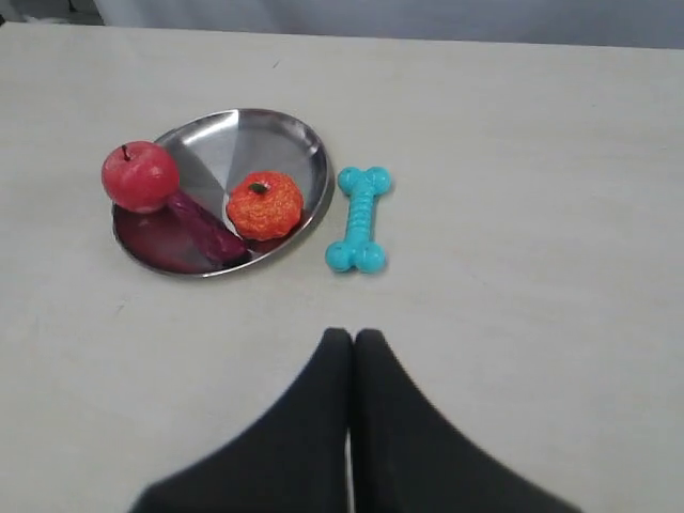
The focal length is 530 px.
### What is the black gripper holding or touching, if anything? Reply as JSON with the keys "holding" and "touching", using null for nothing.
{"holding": null, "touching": null}

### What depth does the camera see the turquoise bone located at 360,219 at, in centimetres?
54.5 centimeters

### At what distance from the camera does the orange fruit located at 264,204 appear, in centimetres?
54.2 centimeters

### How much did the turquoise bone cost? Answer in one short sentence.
I can't tell its price from the photo.

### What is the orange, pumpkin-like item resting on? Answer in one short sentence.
It is resting on a round silver plate.

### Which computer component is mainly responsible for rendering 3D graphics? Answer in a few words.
The graphics processor (GPU)

